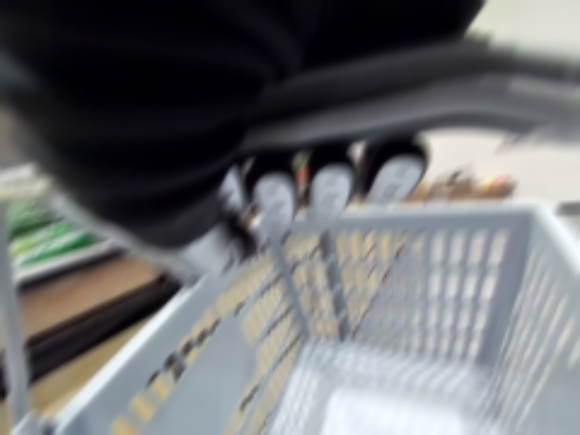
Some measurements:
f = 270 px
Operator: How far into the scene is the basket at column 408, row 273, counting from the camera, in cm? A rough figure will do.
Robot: Approximately 26 cm.
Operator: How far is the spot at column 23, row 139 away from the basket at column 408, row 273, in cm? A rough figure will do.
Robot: 28 cm or so.
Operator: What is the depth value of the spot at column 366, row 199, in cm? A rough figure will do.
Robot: Roughly 10 cm from the viewpoint.
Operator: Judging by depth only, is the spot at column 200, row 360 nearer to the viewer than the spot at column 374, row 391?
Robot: Yes.
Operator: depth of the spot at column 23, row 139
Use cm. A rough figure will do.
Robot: 5 cm, roughly.
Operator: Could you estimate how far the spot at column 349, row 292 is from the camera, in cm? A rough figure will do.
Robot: Its depth is about 30 cm.
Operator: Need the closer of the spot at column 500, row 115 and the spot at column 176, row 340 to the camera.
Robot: The spot at column 500, row 115, by the look of it.
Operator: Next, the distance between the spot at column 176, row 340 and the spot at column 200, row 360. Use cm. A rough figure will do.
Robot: Close to 3 cm.
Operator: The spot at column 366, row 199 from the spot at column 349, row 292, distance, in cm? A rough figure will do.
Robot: Best guess: 23 cm.
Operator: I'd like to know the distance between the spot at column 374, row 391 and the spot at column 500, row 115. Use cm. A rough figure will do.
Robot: Roughly 34 cm in a straight line.
